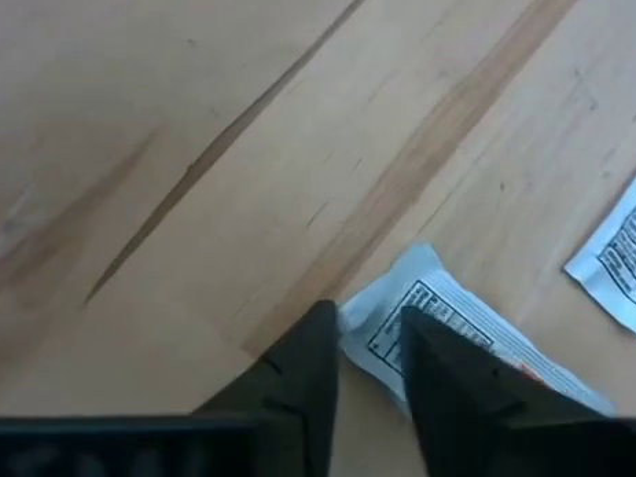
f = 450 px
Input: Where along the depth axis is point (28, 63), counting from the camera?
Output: around 0.095 m
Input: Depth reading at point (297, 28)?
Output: around 0.103 m
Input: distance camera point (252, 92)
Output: around 0.101 m
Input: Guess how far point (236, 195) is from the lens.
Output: around 0.100 m
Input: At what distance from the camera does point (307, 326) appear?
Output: around 0.090 m
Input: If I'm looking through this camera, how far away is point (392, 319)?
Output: around 0.100 m
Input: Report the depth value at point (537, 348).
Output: around 0.108 m
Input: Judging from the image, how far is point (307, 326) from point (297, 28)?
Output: around 0.067 m
